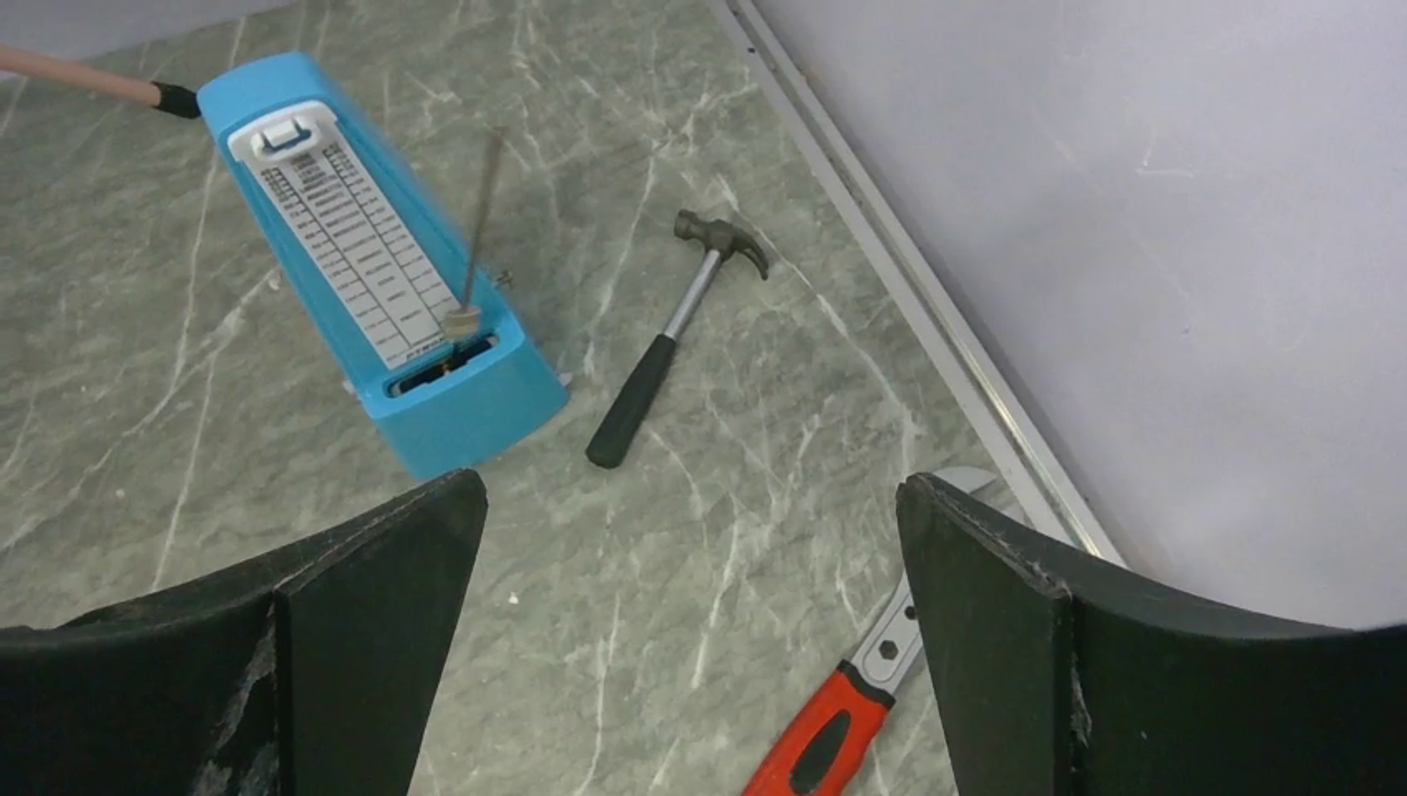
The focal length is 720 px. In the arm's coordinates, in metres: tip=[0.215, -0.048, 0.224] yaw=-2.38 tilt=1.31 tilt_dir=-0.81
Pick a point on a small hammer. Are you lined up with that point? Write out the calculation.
Small hammer: pixel (672, 340)
Spot straight below the gripper: (717, 628)
Error right in the picture ~ -0.024 m
Error up in the picture ~ 0.153 m
Picture right, in the arm's axes = (cos(yaw), sin(yaw)) = (cos(-2.38), sin(-2.38)) = (-0.724, -0.690)
Picture up, in the arm's axes = (-sin(yaw), cos(yaw)) = (0.690, -0.724)
Move = error right * picture right + error up * picture up = -0.024 * (-0.724, -0.690) + 0.153 * (0.690, -0.724) = (0.123, -0.094) m
Target = tip + move = (0.215, -0.048) + (0.123, -0.094) = (0.338, -0.142) m
Distance to move = sqrt(0.123**2 + (-0.094)**2) = 0.155 m
Lined up (within 0.02 m)? 0.155 >= 0.02, so no
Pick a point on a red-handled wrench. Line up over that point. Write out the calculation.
Red-handled wrench: pixel (838, 738)
Spot straight below the gripper: (717, 628)
Error right in the picture ~ 0.054 m
Error up in the picture ~ -0.050 m
Picture right, in the arm's axes = (cos(yaw), sin(yaw)) = (cos(-2.38), sin(-2.38)) = (-0.724, -0.690)
Picture up, in the arm's axes = (-sin(yaw), cos(yaw)) = (0.690, -0.724)
Move = error right * picture right + error up * picture up = 0.054 * (-0.724, -0.690) + (-0.050) * (0.690, -0.724) = (-0.074, -0.001) m
Target = tip + move = (0.215, -0.048) + (-0.074, -0.001) = (0.141, -0.049) m
Distance to move = sqrt((-0.074)**2 + (-0.001)**2) = 0.074 m
Lined up to begin with (within 0.02 m)? 0.074 >= 0.02, so no
